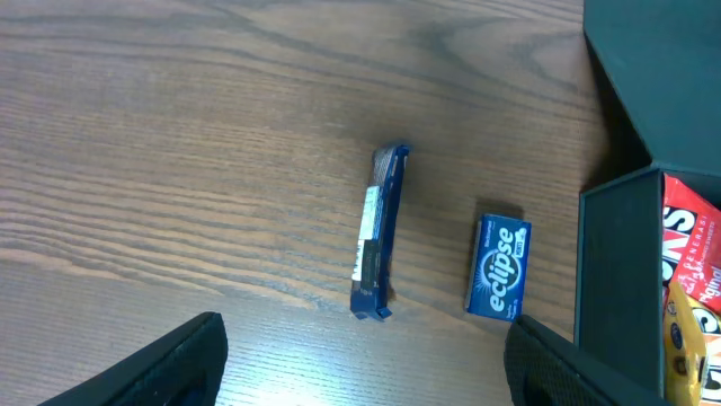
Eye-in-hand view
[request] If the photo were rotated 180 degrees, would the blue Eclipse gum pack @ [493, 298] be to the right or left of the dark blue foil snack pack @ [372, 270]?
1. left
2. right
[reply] 1
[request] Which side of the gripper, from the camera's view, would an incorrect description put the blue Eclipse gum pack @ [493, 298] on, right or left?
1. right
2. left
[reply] 2
